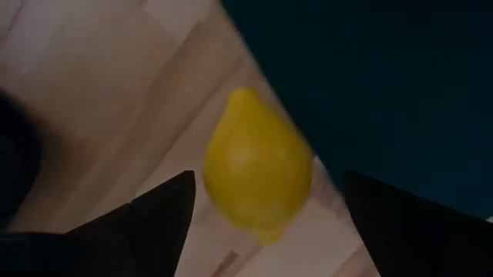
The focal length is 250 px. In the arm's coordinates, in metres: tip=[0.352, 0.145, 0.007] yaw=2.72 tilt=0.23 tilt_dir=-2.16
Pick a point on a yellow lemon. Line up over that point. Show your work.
Yellow lemon: pixel (256, 171)
Where the gripper would land: (271, 184)
Gap right in the image ≈ -0.006 m
Gap up in the image ≈ 0.007 m
Image right, in the arm's axes = (cos(yaw), sin(yaw)) = (cos(2.72), sin(2.72)) = (-0.912, 0.409)
Image up, in the arm's axes = (-sin(yaw), cos(yaw)) = (-0.409, -0.912)
Move = gap right × image right + gap up × image up = -0.006 × (-0.912, 0.409) + 0.007 × (-0.409, -0.912) = (0.003, -0.009) m
New position = tip + move = (0.352, 0.145) + (0.003, -0.009) = (0.355, 0.136) m
Length of the move = √(0.003² + (-0.009)²) = 0.009 m
Lined up to begin with (within 0.02 m)? 0.009 < 0.02, so yes
